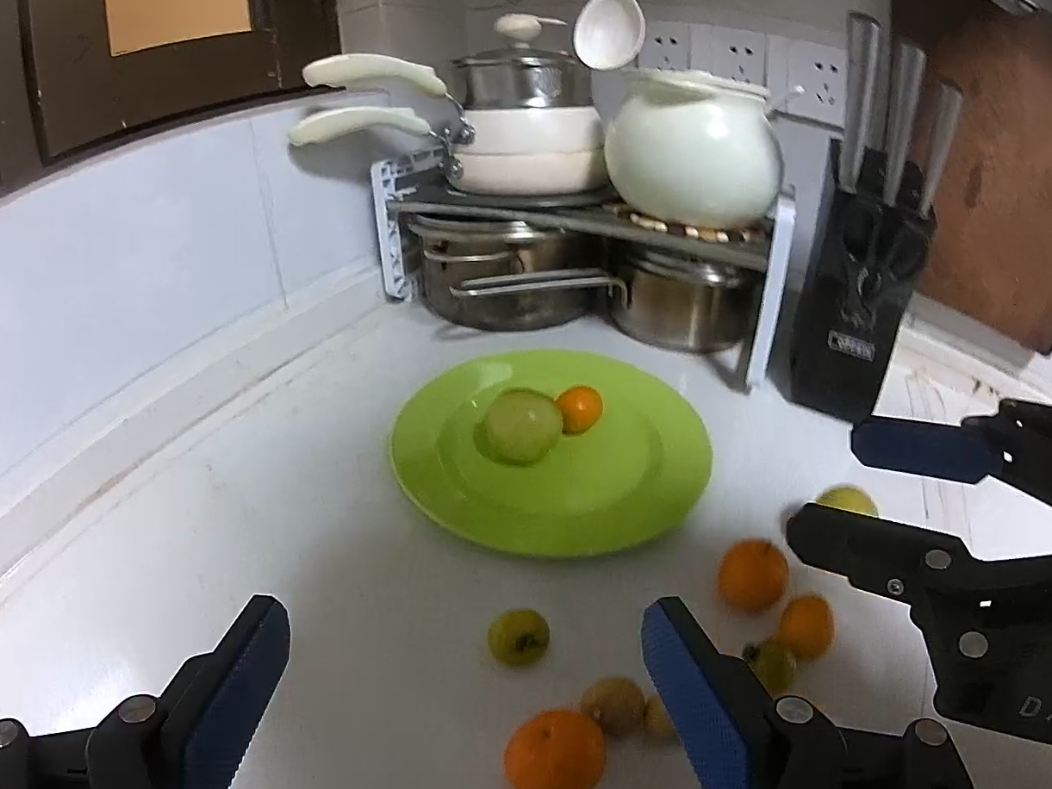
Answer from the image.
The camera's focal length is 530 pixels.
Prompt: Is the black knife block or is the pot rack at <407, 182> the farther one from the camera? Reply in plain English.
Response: It's the pot rack.

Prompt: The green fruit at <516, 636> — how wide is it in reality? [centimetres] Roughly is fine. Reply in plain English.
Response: That'd be about 3 centimetres.

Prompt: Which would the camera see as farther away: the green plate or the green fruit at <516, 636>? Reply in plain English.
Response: The green plate, by depth.

